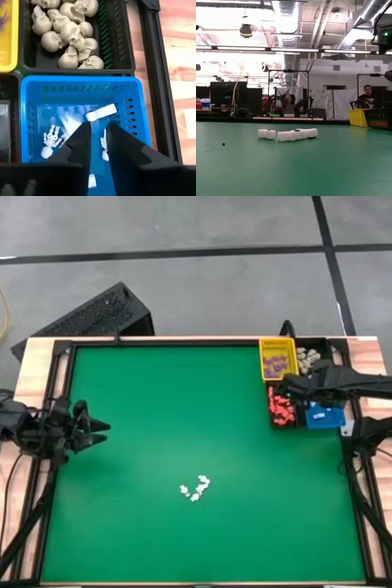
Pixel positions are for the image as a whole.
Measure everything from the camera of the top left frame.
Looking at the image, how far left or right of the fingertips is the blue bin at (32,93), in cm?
Left 5.6 centimetres.
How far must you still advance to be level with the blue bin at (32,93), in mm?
Around 53 millimetres.
